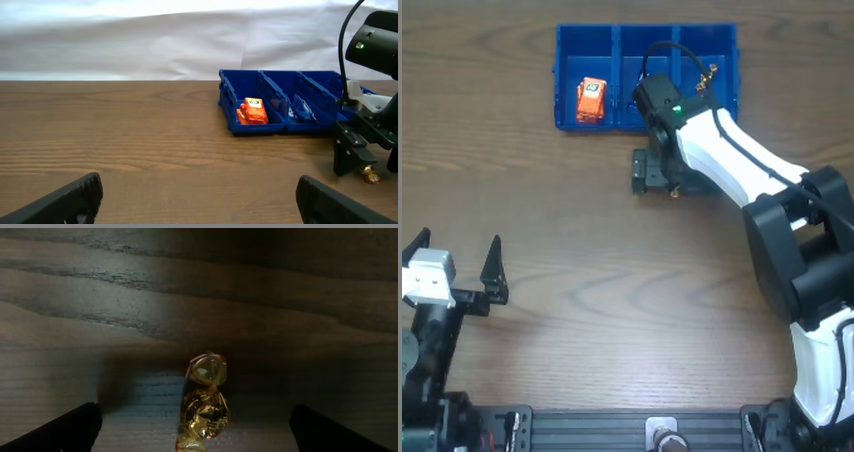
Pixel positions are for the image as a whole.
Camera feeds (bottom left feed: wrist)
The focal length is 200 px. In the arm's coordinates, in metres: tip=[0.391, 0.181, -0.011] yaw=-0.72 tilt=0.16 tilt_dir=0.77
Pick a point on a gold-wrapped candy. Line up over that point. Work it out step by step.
Gold-wrapped candy: pixel (205, 402)
Spot straight below the gripper: (198, 404)
Offset right in the image ≈ 0.003 m
Offset up in the image ≈ 0.008 m
Image right, in the arm's axes = (cos(yaw), sin(yaw)) = (cos(-0.72), sin(-0.72)) = (0.752, -0.659)
Image up, in the arm's axes = (-sin(yaw), cos(yaw)) = (0.659, 0.752)
Move = offset right × image right + offset up × image up = 0.003 × (0.752, -0.659) + 0.008 × (0.659, 0.752) = (0.008, 0.004) m
Goal = tip + move = (0.391, 0.181) + (0.008, 0.004) = (0.399, 0.185) m
Length of the move = √(0.008² + 0.004²) = 0.009 m
Lined up already (within 0.02 m)? 0.009 < 0.02, so yes
